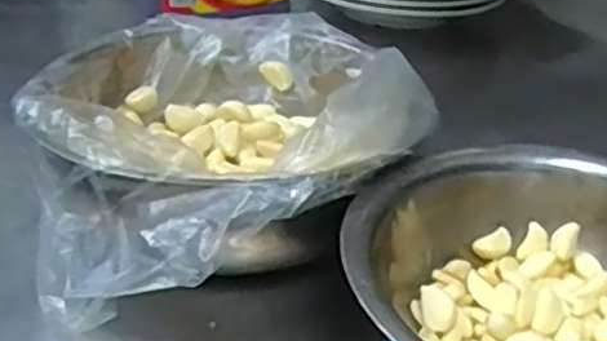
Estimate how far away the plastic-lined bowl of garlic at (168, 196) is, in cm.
60.5
